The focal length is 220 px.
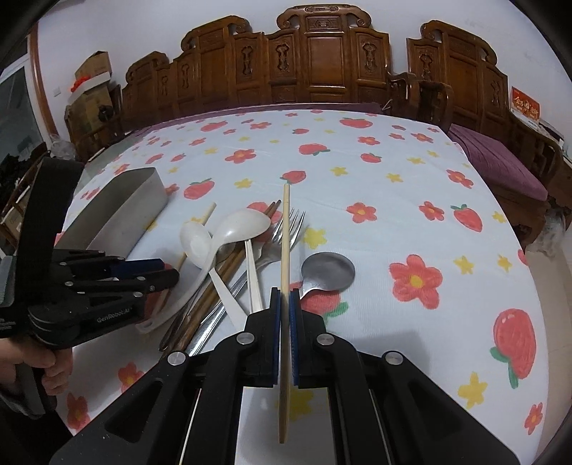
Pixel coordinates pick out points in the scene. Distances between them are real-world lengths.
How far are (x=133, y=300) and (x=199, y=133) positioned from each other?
0.532 metres

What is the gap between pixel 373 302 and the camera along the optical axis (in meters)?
0.164

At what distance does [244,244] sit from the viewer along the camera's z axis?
0.213 metres

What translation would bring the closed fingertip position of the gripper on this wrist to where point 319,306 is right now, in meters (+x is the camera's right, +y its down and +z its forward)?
(0.027, 0.015, 0.039)

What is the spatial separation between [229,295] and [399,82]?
0.878 m

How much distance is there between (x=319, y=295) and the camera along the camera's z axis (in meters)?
0.175

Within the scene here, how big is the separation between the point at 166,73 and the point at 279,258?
177.0 cm

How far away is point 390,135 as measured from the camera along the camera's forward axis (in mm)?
387

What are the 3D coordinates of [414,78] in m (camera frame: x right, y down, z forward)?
(0.397, -0.501, 0.447)

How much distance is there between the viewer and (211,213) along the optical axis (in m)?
0.263

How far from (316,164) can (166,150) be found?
399 mm

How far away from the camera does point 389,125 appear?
0.434 m

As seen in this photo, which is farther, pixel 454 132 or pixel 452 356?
pixel 454 132

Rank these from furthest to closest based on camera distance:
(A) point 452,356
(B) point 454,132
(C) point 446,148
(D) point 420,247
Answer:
(B) point 454,132 → (C) point 446,148 → (D) point 420,247 → (A) point 452,356

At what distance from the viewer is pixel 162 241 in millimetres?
240

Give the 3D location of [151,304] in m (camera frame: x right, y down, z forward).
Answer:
(-0.129, 0.062, 0.180)

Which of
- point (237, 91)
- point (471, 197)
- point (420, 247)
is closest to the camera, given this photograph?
point (420, 247)

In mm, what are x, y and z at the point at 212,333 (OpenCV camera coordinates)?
(-58, 74, 159)

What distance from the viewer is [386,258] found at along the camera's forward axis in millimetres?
191

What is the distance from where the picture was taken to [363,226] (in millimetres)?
221

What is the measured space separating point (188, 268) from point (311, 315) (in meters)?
0.155

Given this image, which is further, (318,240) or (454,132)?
(454,132)

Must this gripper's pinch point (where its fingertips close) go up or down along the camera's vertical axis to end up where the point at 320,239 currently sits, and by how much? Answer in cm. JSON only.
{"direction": "up", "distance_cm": 3.8}

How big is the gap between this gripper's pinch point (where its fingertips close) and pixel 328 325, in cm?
5.0

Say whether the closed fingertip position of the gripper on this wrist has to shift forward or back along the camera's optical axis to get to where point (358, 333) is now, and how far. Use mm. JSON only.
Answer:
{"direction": "forward", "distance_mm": 19}

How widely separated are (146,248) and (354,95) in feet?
3.905
